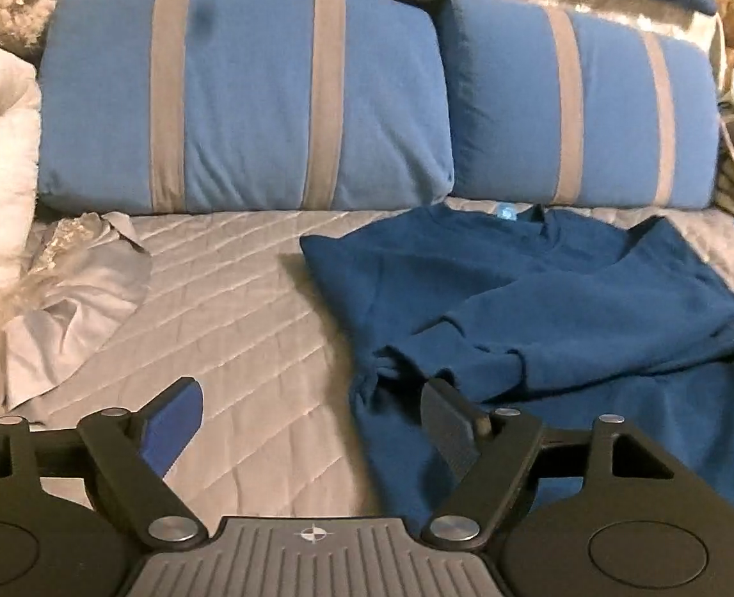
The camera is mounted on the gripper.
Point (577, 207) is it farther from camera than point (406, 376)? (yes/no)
yes

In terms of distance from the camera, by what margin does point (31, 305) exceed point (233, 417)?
2.0 in

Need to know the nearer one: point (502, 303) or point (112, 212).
point (502, 303)

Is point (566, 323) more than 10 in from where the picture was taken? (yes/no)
yes

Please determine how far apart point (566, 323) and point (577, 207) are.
14.6 in

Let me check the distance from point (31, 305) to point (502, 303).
16.8 in

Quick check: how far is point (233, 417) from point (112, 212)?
14.1 in

